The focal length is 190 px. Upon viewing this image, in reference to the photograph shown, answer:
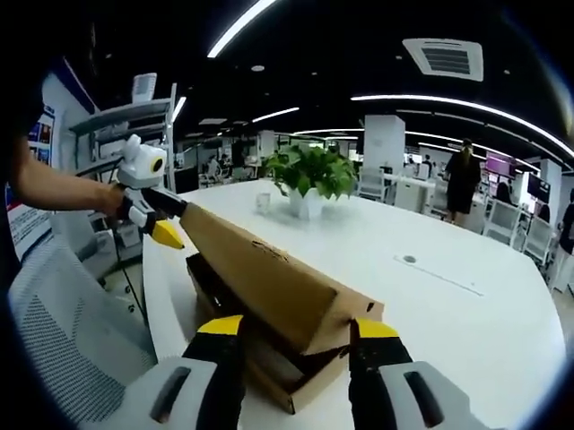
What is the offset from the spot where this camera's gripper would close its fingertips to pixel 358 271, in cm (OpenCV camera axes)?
(13.7, 4.4, 29.6)

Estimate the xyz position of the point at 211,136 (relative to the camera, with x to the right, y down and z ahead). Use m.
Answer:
(-2.895, -3.212, 5.497)

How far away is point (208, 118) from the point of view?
4.732m

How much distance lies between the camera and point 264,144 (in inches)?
226.05

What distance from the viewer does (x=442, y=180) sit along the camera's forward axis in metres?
2.213

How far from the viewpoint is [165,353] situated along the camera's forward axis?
194 millimetres

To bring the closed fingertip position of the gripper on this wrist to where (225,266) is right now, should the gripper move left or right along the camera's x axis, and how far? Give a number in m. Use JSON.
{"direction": "left", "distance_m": 0.067}

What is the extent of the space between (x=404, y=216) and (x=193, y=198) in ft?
4.312

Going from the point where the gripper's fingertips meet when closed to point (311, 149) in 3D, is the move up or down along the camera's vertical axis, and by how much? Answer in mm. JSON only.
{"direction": "up", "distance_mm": 347}

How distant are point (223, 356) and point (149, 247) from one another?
645mm

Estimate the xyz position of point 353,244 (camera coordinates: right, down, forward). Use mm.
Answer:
(179, 44, 561)

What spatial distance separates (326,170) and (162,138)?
3383 millimetres

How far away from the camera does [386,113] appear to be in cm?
430.5

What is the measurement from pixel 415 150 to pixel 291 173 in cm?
655.5

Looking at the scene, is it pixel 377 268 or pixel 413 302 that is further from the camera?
pixel 377 268

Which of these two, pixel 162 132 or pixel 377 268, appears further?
pixel 162 132

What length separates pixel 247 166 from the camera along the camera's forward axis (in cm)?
569.2

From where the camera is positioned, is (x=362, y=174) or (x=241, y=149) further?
(x=241, y=149)

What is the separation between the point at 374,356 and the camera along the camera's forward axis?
6.4 centimetres

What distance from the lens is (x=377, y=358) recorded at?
0.062m

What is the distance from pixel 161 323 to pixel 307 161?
2.088 feet

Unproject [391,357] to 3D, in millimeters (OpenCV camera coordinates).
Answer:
(42, 56, 61)

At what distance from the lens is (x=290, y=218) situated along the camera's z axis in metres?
0.780

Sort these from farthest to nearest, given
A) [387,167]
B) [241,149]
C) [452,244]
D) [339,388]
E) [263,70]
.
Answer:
[241,149], [387,167], [263,70], [452,244], [339,388]

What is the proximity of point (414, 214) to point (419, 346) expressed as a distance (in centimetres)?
85.0

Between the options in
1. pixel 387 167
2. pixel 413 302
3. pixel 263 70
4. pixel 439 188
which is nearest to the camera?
pixel 413 302

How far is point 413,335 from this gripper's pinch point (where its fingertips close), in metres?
0.247
